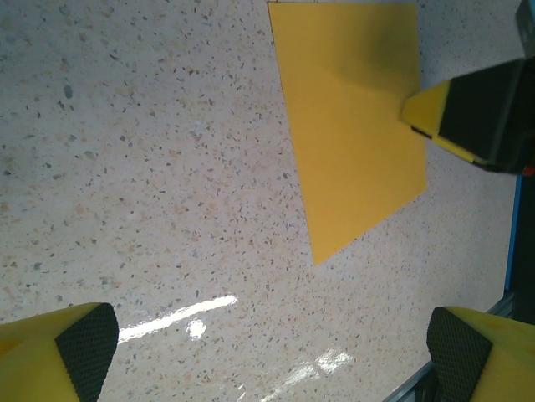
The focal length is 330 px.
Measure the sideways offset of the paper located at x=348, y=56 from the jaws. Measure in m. right 0.059
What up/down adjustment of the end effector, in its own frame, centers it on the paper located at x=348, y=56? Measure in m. up 0.058
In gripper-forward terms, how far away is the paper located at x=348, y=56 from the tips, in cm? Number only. 21.6
